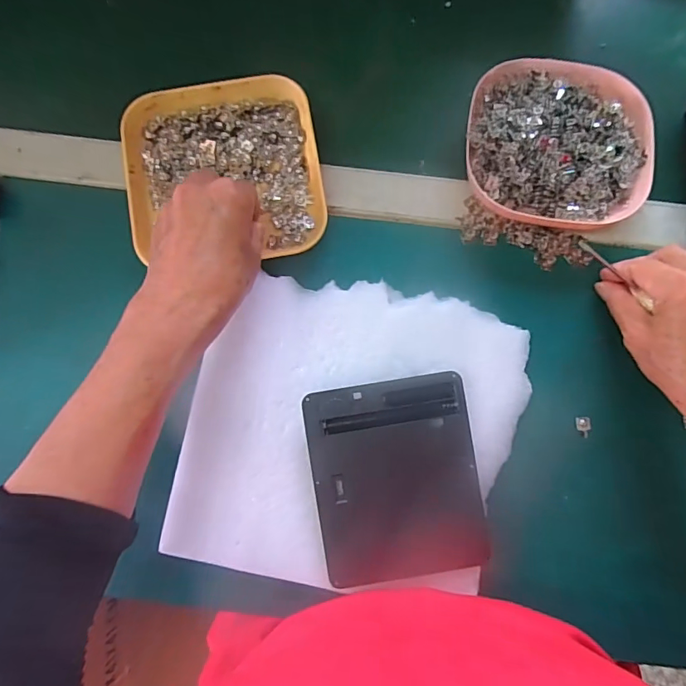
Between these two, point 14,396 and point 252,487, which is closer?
point 252,487

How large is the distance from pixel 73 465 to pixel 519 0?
48.5cm

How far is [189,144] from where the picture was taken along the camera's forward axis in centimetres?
37.3

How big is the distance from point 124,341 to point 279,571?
191 millimetres

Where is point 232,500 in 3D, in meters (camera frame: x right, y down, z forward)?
(-0.077, 0.111, 0.328)

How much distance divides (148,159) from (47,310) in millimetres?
151

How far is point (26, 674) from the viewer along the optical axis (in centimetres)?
22.5

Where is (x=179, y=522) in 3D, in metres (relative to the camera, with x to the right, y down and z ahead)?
(-0.115, 0.126, 0.329)

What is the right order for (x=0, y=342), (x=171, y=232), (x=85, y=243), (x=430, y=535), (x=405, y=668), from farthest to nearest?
(x=85, y=243)
(x=0, y=342)
(x=430, y=535)
(x=171, y=232)
(x=405, y=668)

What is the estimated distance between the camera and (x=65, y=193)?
39.5cm

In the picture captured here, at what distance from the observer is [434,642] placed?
0.261 m

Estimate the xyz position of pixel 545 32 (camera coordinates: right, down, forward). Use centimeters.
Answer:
(17.3, -26.6, 40.4)

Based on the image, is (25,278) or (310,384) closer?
(310,384)

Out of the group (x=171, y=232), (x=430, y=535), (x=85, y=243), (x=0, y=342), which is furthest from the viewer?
(x=85, y=243)

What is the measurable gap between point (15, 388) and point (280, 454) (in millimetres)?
224

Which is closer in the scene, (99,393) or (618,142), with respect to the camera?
(99,393)

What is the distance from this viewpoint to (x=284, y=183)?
37.0 cm

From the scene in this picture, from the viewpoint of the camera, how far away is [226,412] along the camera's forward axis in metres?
0.341

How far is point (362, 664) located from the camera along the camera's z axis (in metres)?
0.256

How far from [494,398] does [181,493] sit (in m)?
0.235

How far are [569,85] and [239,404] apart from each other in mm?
352

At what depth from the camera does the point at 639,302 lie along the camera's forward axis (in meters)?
0.320

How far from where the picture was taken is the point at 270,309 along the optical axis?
34.9cm
